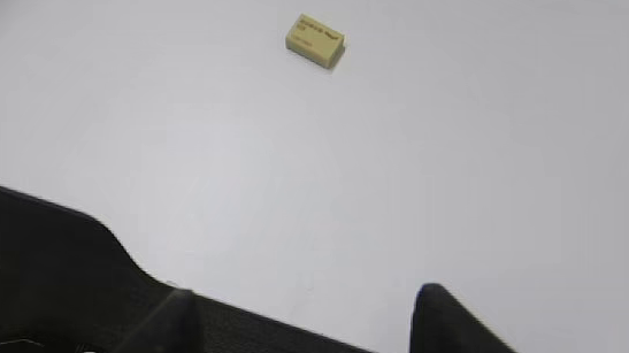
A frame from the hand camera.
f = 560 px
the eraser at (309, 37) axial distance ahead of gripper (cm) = 26.9
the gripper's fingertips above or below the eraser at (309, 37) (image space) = below
